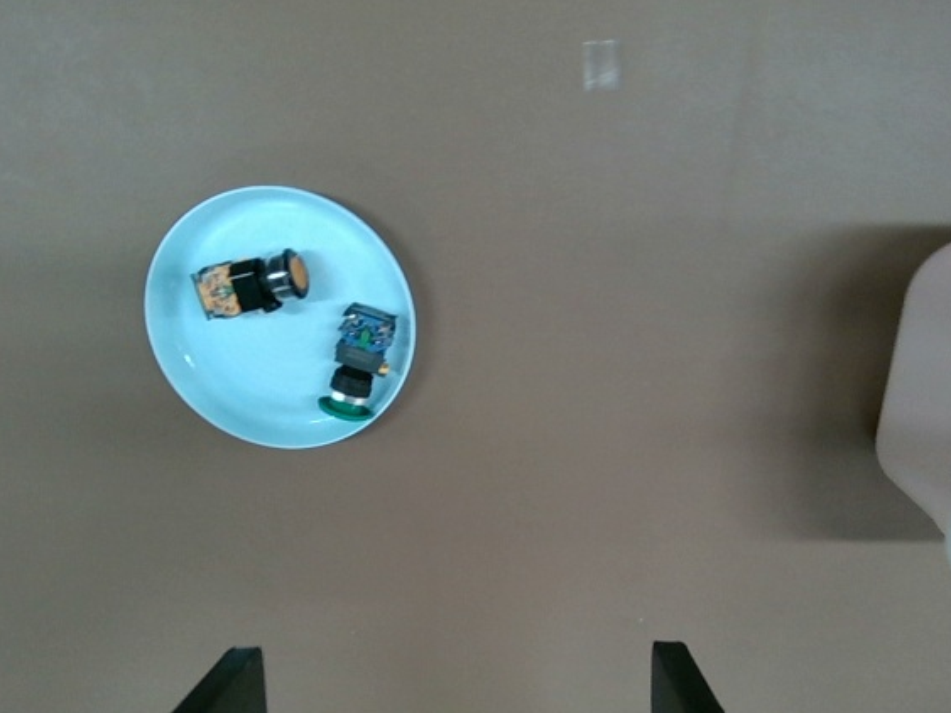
[request] Estimate the light blue plate's real width, not how big it looks in the image. Use metres. Digits only.
[reply] 0.187
[request] What's the camera's distance to the light blue plate in metres? Digits only.
[reply] 0.482
